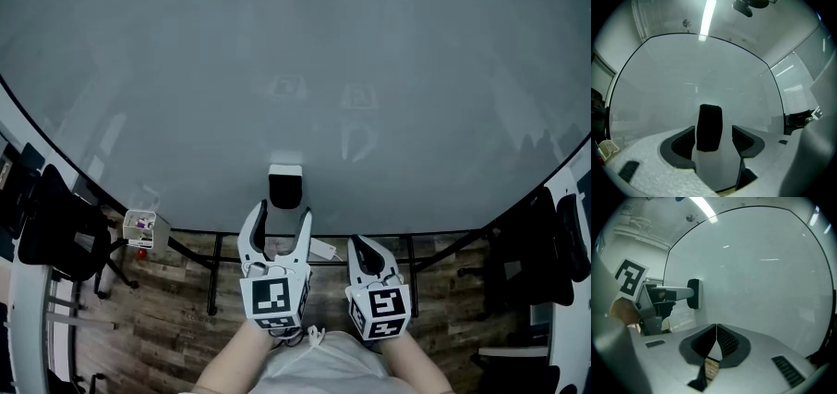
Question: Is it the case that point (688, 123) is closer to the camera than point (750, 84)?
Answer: yep

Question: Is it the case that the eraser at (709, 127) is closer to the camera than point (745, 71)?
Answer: yep

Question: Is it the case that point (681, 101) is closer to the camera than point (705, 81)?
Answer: yep

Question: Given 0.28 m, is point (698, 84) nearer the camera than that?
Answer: yep

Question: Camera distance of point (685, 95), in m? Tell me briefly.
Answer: Around 0.146 m.

